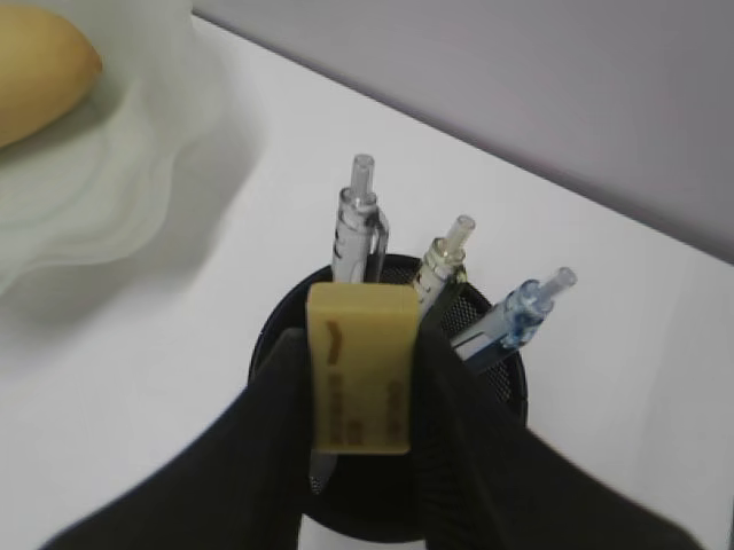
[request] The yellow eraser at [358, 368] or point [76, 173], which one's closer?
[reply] The yellow eraser at [358, 368], by the look of it.
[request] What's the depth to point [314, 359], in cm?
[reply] It's 10.7 cm away.
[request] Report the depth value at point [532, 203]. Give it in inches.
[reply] 11.7 in.
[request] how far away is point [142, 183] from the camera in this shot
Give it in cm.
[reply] The camera is 25.9 cm from point [142, 183].
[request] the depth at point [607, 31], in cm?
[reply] I'd say 21.2 cm.
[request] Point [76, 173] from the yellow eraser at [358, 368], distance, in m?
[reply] roughly 0.227 m
